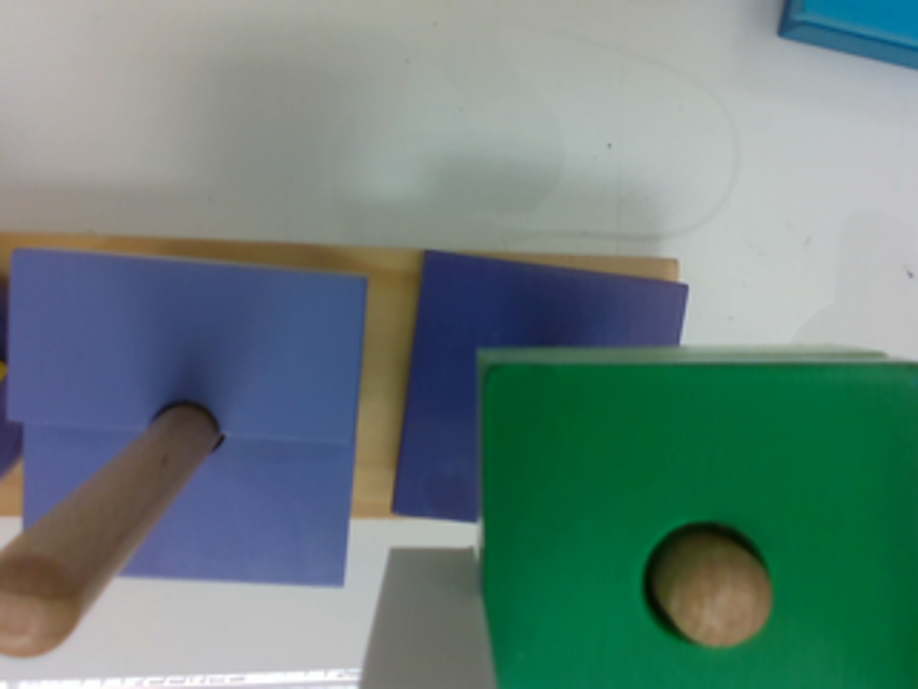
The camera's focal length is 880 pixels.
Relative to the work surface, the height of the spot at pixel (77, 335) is 8.8 cm.
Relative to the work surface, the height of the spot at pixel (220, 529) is 8.1 cm.
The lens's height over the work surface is 28.7 cm.
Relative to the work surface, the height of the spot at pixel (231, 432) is 8.7 cm.
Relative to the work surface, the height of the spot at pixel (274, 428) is 8.7 cm.
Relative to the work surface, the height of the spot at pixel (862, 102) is 0.0 cm.
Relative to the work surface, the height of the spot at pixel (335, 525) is 7.6 cm.
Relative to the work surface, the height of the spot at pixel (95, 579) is 17.2 cm.
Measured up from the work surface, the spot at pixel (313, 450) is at 8.1 cm.
